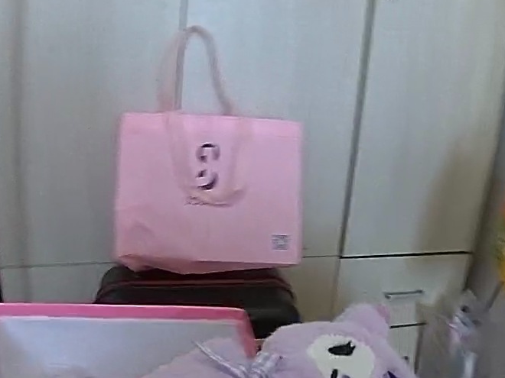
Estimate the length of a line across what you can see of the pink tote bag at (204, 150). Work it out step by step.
True size ~ 31.3 cm
Opposite edges: (118, 150), (301, 150)
Size in the image = 301 - 118 = 183 px
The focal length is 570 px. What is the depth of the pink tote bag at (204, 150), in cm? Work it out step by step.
Distance = focal length * true size / size in the image = 570 * 31.3 / 183 = 97.5 cm
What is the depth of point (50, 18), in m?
0.855
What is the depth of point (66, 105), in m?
0.929
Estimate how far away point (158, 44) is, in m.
0.932
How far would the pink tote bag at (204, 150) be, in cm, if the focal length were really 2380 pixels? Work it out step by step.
Distance = focal length * true size / size in the image = 2380 * 31.3 / 183 = 407.1 cm
